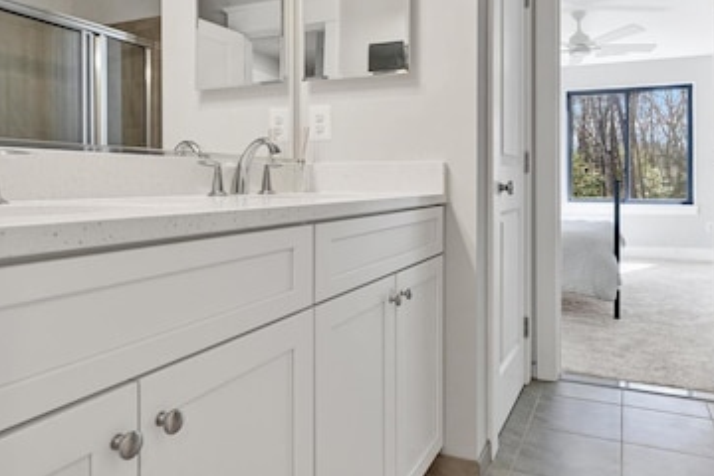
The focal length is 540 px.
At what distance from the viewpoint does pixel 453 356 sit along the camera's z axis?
5.74 ft

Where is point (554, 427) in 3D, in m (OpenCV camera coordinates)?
(0.78, 0.73, 2.12)

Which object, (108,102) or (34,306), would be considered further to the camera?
(108,102)

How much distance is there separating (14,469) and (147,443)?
0.16m

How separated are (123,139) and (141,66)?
0.20 m

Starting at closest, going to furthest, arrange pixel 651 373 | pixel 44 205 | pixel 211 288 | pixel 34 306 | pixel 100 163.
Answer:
pixel 34 306 → pixel 211 288 → pixel 44 205 → pixel 100 163 → pixel 651 373

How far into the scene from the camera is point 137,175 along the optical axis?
1405mm

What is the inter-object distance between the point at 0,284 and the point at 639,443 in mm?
2095

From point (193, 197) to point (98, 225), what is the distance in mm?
923

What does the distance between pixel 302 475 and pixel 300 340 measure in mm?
240

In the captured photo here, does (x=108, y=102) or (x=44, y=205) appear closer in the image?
(x=44, y=205)

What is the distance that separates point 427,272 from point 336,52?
2.73ft

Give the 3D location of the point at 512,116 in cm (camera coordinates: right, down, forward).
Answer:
(64, -50, 212)

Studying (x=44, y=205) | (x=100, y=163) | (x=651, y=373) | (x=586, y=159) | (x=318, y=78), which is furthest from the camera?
(x=586, y=159)

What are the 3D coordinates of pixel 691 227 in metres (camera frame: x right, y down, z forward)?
(4.11, -0.14, 6.25)

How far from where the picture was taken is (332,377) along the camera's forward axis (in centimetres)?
113

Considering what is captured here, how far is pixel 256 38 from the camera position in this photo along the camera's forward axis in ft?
5.93

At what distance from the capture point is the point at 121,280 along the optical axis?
0.69 m

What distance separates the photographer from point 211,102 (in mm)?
1653

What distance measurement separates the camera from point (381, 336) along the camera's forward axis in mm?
1350

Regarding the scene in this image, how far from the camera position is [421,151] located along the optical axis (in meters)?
1.73

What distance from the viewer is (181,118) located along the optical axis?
1.55 meters

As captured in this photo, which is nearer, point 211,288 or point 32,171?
point 211,288
